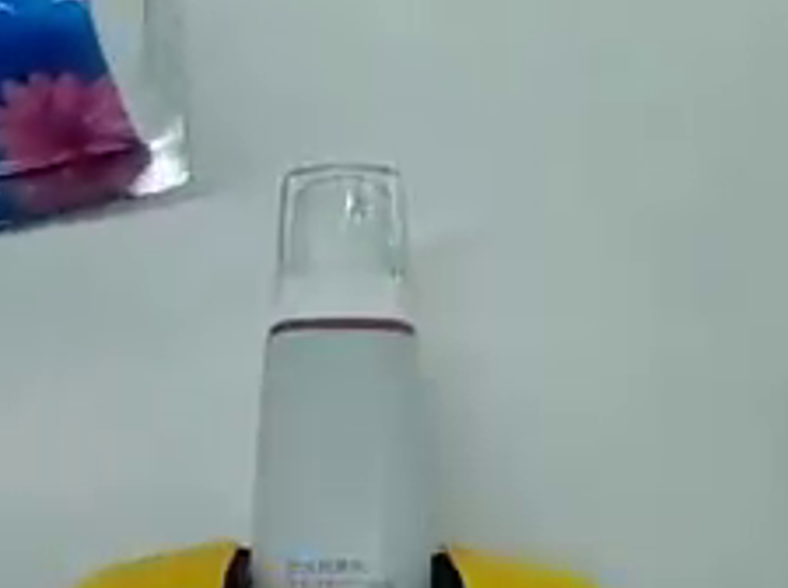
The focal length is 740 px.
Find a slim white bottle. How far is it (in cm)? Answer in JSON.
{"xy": [344, 470], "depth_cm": 10.7}
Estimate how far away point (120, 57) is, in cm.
21.1
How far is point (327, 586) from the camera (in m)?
0.10
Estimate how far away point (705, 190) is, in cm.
17.4
